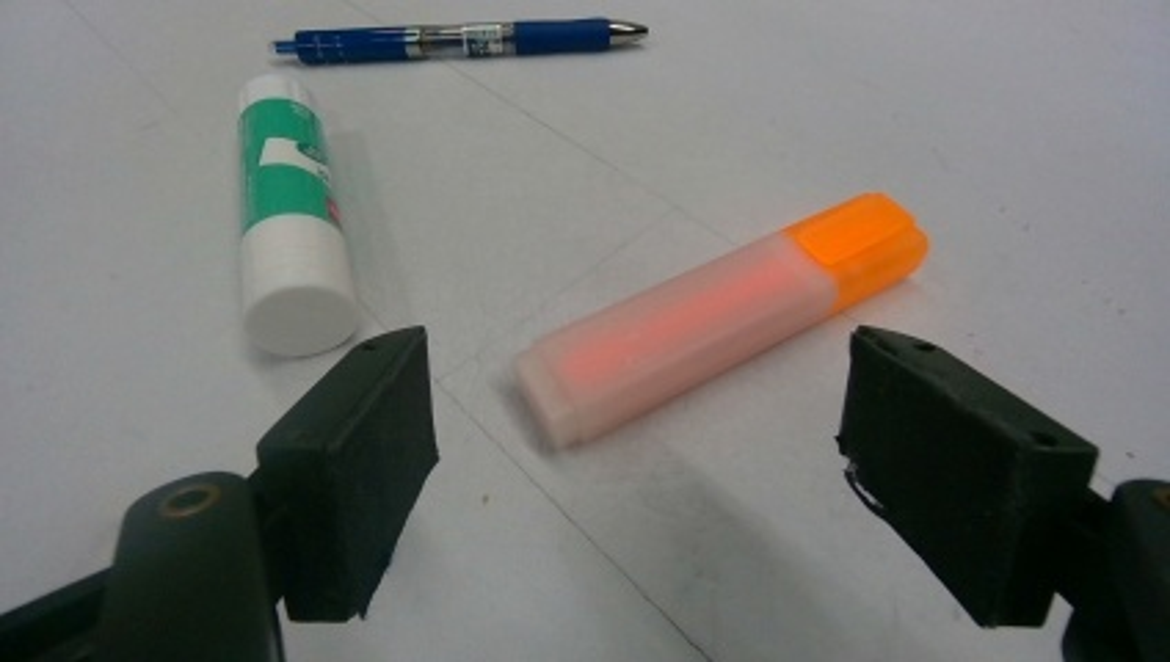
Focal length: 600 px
Question: which is nearer, the green-and-white glue stick at (285, 208) or the blue pen at (462, 39)
Answer in a sentence.
Answer: Between the green-and-white glue stick at (285, 208) and the blue pen at (462, 39), the one more in the foreground is the green-and-white glue stick.

Question: Not the length, the width: how wide is the orange highlighter at (724, 315)? Answer in a sentence.
Answer: The real width of the orange highlighter at (724, 315) is roughly 2.6 cm.

Question: What is the distance between the camera and the orange highlighter at (724, 315)? Answer in a sentence.
Answer: The orange highlighter at (724, 315) has a depth from the camera of 14.5 cm.

Question: Judging from the image, how far is the blue pen at (462, 39) from the green-and-white glue stick at (285, 208)? Answer in a sentence.
Answer: The Euclidean distance from the blue pen at (462, 39) to the green-and-white glue stick at (285, 208) measures 12.4 cm.

